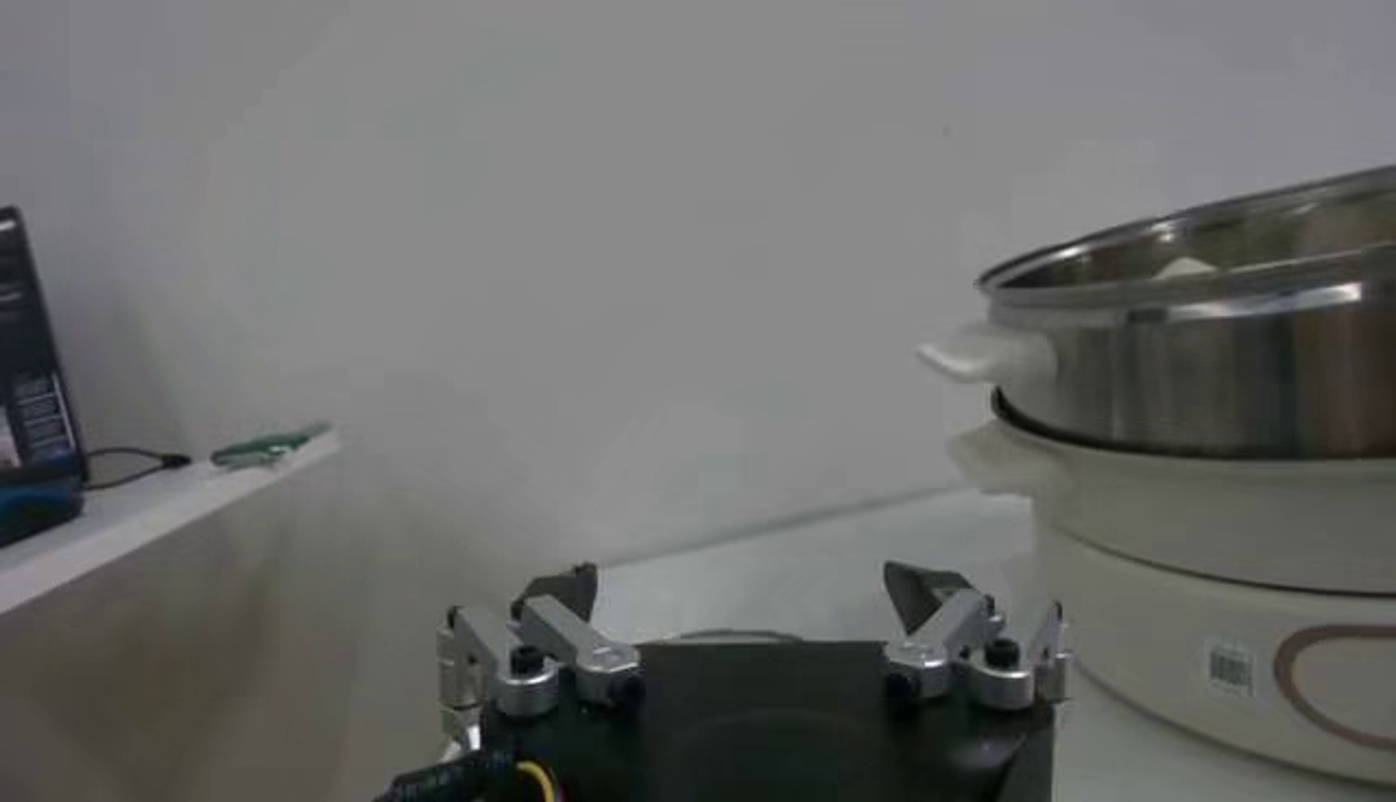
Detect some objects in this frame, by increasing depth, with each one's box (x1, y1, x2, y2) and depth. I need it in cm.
stainless steel steamer pot: [920, 168, 1396, 460]; 24.9 cm
white electric cooker: [920, 168, 1396, 785]; 27.3 cm
green tool: [209, 423, 332, 471]; 52.0 cm

